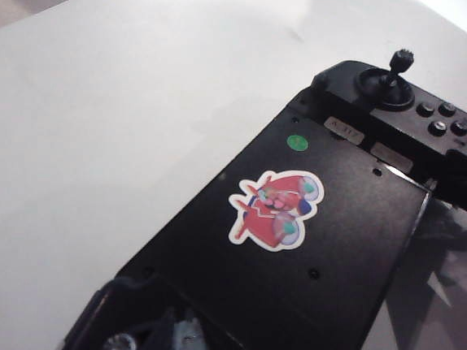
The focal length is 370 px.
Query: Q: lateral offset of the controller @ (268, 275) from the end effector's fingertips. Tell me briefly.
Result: Lining my fingers up with the controller @ (268, 275) takes a sideways move of 29mm right.
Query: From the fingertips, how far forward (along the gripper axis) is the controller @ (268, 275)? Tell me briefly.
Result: In the gripper's forward direction, the gap from the tips to the controller @ (268, 275) measures 38mm.
